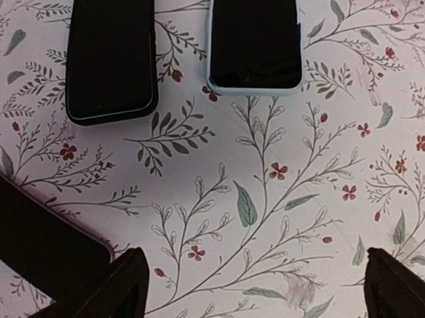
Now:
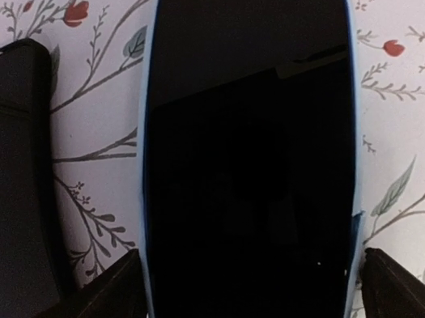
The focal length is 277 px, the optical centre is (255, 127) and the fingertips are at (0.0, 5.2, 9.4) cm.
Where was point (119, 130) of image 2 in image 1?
[195, 0]
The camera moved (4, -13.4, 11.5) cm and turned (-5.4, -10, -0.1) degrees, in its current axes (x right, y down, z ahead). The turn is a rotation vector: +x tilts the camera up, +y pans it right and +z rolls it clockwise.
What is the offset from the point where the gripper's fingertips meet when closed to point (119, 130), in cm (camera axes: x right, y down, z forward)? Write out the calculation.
Same point in image 1: (195, 0)
Lens distortion: too large to triangulate
Depth ≈ 10.1 cm
Right of the camera ≈ -5.4 cm
Down from the camera ≈ 0.1 cm
Offset = (right, down, depth) − fingertips = (-5.4, 0.1, 10.1) − (0.0, 5.2, 9.4) = (-5.4, -5.1, 0.7) cm
Is that point where the fingertips would close? no
